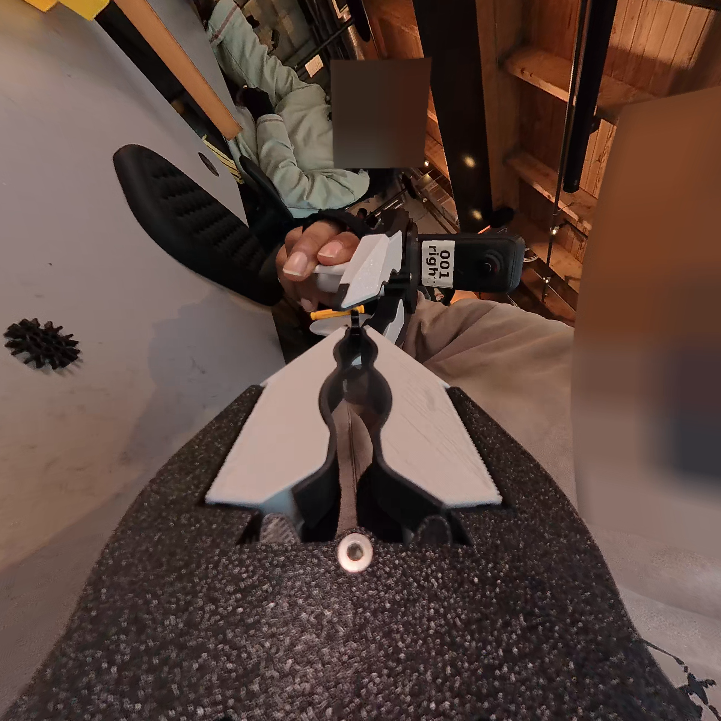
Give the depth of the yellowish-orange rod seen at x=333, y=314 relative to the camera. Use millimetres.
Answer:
148 millimetres
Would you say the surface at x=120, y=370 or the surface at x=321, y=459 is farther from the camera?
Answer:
The surface at x=120, y=370
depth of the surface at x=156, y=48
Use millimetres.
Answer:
394 millimetres
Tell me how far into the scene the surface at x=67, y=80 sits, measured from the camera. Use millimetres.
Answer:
246 millimetres
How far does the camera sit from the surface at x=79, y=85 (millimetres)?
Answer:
256 millimetres
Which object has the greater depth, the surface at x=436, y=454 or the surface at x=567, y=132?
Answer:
The surface at x=567, y=132
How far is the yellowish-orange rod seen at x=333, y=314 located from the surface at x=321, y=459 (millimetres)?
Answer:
89 millimetres
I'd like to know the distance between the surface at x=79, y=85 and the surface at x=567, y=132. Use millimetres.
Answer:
3996 millimetres
